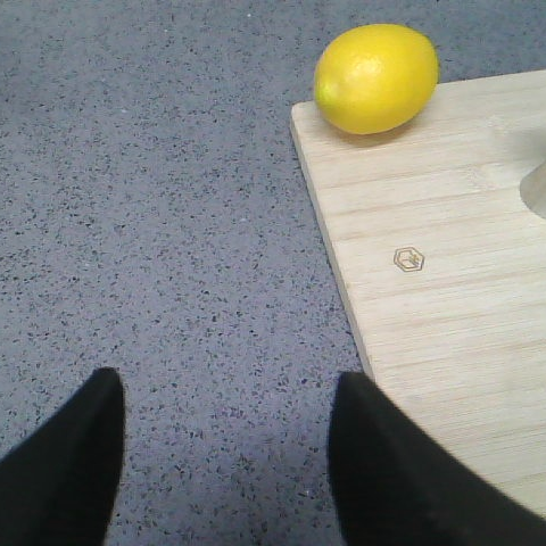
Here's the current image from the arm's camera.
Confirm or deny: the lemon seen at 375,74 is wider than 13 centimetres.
no
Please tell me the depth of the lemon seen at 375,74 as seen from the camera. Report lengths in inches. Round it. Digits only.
13
